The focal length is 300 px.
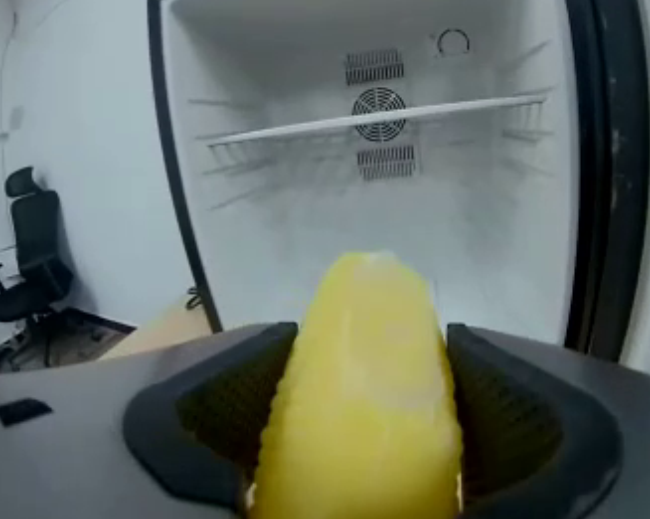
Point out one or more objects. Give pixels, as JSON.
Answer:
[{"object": "wire shelf", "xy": [462, 108]}, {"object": "corn", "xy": [354, 446]}]

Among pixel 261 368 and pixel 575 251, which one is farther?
pixel 575 251

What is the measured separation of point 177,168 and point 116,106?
4.385ft

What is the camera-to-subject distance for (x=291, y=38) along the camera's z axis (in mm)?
346

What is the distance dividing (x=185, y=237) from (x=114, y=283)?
69.66 inches

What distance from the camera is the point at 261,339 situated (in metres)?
0.106

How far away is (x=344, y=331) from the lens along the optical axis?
102mm

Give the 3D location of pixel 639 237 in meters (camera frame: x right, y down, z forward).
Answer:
(0.203, 0.000, 0.137)

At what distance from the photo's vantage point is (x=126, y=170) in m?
1.288

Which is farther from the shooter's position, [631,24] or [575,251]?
[575,251]

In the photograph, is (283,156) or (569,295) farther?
(283,156)

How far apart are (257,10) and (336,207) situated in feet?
1.010

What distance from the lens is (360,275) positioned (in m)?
0.114

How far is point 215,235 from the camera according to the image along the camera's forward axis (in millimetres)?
336

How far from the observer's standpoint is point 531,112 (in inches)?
8.89

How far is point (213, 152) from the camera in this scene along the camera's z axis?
321 millimetres

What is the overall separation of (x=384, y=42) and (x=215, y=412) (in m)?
0.446

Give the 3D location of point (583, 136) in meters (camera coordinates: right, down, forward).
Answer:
(0.198, -0.084, 0.165)
